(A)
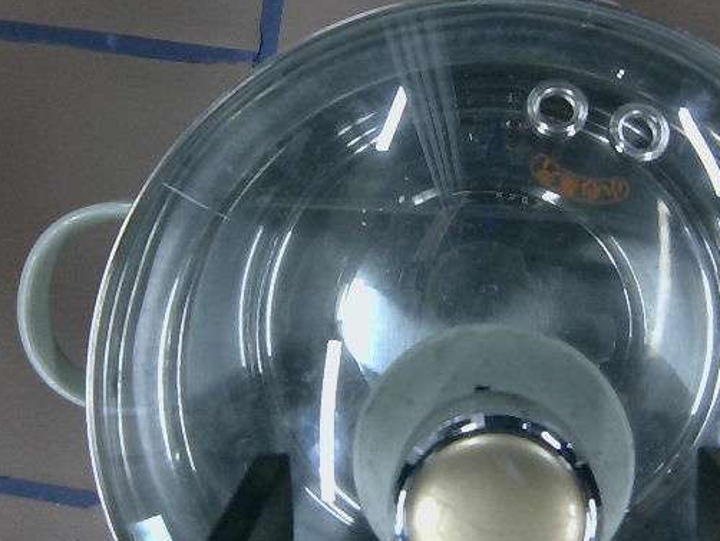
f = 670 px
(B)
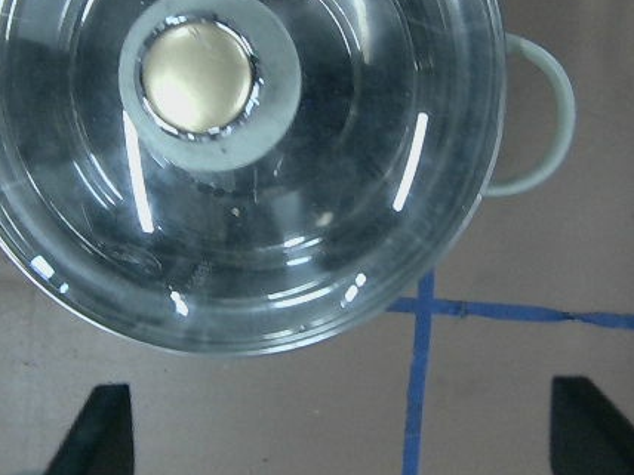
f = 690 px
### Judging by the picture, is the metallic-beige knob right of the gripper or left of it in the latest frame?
Left

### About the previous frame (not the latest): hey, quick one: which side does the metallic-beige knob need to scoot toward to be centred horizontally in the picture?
Left

